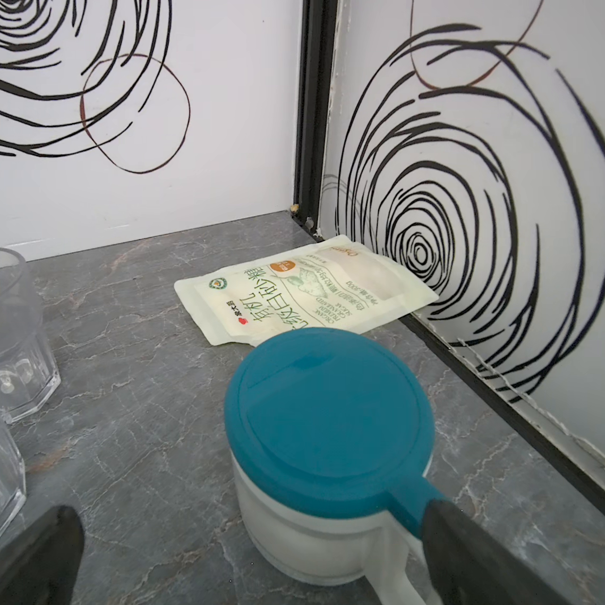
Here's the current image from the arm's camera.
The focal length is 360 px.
If the pouch and the jar lid were slid sideways until both sat on one line of sight from the camera, which would block the view of the other, the jar lid or the pouch?
A. the pouch B. the jar lid
Answer: B.
If you read the image row by row starting at the bottom edge, which of the jar lid or the pouch comes up first?
A. the jar lid B. the pouch
Answer: A.
